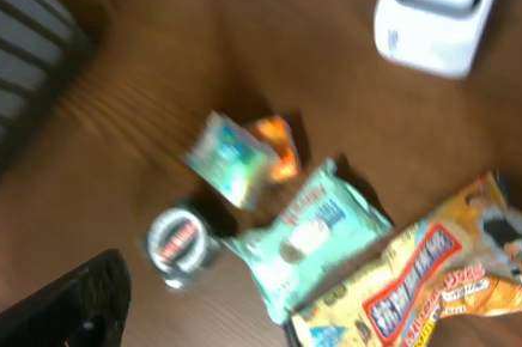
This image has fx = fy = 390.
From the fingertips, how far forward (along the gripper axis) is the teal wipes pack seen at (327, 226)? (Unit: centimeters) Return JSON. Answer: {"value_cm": 18.2}
